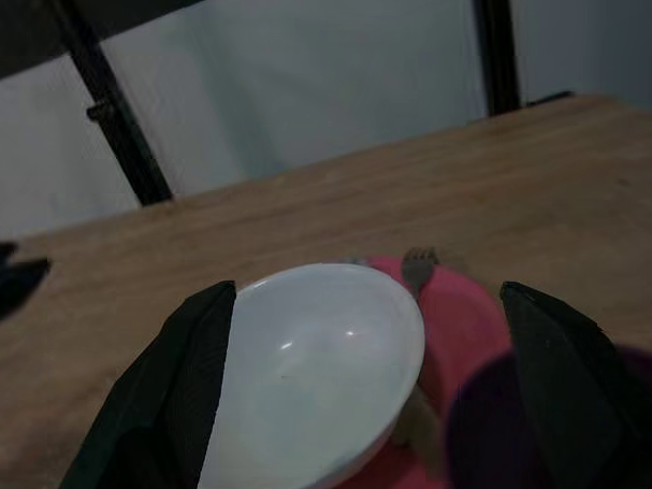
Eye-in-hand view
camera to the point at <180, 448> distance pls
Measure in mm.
72 mm.
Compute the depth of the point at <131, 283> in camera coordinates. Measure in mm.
534 mm.
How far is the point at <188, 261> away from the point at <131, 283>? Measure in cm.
7.3 cm.
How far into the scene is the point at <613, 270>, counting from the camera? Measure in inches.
11.7 in.
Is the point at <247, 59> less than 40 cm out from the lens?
No.
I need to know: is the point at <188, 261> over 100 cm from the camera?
No.
